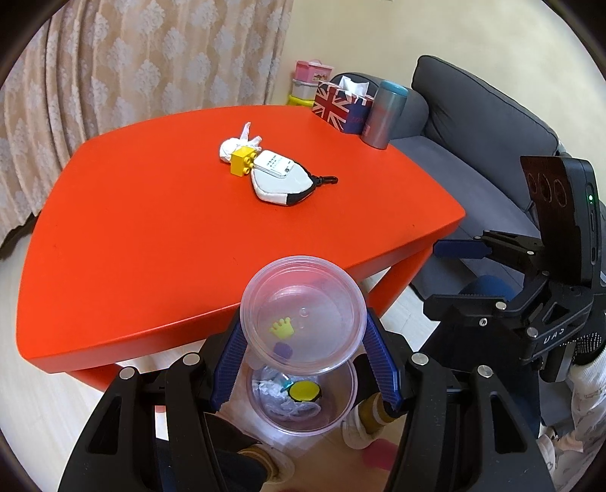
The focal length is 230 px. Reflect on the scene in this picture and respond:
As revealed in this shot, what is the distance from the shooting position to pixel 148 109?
0.759 meters

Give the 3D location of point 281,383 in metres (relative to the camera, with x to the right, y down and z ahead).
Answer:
(-0.058, 0.315, 0.513)

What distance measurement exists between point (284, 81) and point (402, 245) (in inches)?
61.60

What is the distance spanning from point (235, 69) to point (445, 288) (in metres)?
1.450

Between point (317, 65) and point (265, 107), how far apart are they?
105.0 cm

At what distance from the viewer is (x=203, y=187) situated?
0.263 metres

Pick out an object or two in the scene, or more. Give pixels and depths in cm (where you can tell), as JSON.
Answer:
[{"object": "Union Jack tissue box", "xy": [341, 104], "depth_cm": 44.8}, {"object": "grey-teal tumbler", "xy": [383, 114], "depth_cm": 40.5}, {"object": "white pouch", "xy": [282, 182], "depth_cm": 27.3}, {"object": "clear plastic cup", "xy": [303, 314]}, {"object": "table", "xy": [152, 227], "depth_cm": 20.7}, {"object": "clear bin", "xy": [303, 401]}]

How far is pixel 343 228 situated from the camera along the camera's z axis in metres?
0.264

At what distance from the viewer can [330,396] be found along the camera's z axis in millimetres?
479

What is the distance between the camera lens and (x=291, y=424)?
1.370ft

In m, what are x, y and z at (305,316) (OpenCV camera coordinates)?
(0.000, 0.029, 0.110)

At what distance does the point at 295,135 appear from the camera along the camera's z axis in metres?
0.417

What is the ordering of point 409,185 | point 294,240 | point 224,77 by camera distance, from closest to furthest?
point 294,240
point 409,185
point 224,77

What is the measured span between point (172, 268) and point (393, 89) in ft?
1.606

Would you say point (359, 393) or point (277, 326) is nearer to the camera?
point (277, 326)

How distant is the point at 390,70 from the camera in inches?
41.61

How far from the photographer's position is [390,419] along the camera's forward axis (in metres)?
0.395
